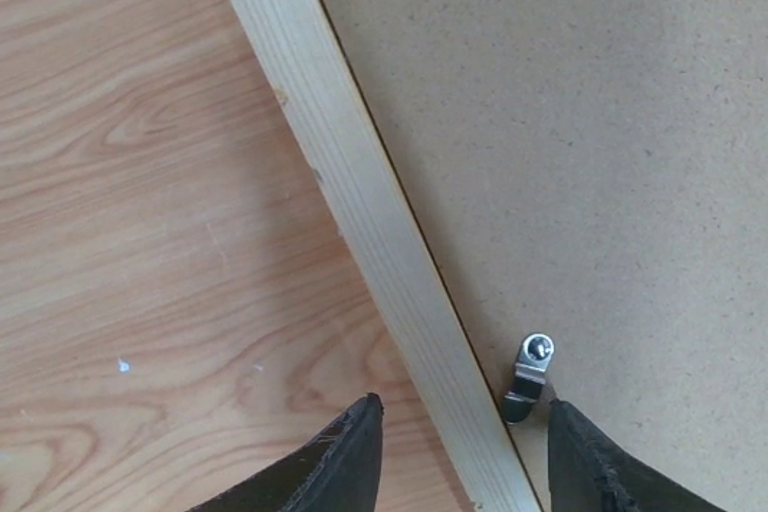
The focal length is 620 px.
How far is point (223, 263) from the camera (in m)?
0.14
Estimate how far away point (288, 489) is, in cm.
9.0
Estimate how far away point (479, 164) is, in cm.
13.7
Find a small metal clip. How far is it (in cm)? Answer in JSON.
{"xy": [535, 353], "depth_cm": 15.4}
